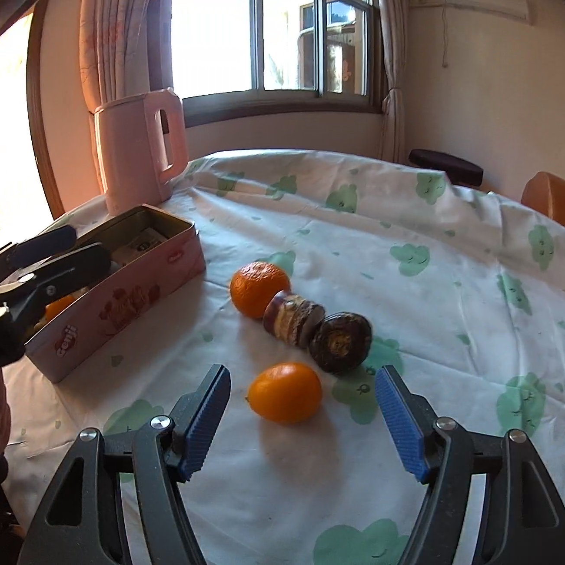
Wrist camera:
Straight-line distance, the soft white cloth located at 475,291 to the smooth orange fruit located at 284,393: 8.2 in.
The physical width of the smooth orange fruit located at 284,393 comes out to 1.6 in.
